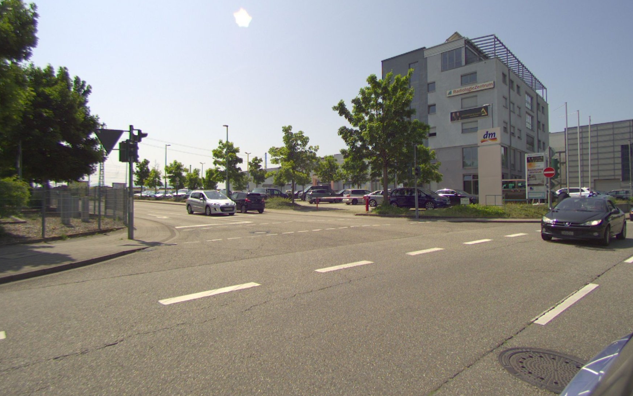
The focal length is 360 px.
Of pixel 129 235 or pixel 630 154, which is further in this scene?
pixel 630 154

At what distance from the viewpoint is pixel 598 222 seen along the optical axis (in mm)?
11070

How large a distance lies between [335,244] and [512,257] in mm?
4261

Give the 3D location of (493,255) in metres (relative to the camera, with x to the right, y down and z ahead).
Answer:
(4.05, 1.27, 8.48)

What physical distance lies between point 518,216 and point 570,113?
10232 mm

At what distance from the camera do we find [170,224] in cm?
1608

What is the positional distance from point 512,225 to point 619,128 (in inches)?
2945

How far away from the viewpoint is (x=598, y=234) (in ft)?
34.9

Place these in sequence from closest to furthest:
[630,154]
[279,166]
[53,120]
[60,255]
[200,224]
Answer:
[60,255] → [200,224] → [53,120] → [279,166] → [630,154]

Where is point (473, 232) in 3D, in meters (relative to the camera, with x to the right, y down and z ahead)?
(5.66, 1.19, 13.31)

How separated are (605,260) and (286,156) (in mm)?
24951

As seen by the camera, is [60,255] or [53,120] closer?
[60,255]

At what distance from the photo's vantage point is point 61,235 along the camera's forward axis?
1037 centimetres

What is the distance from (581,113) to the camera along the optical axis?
27683 mm

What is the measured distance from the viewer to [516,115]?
155ft

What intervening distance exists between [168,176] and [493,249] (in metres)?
42.9

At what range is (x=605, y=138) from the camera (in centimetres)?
7261

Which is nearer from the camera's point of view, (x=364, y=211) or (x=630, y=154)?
(x=364, y=211)

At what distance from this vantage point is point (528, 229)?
47.8ft

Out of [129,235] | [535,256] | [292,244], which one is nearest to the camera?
[535,256]

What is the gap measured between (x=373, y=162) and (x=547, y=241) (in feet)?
49.9

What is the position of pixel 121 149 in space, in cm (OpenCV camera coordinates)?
(-615, -147, 1114)

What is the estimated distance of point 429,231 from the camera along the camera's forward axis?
13647mm
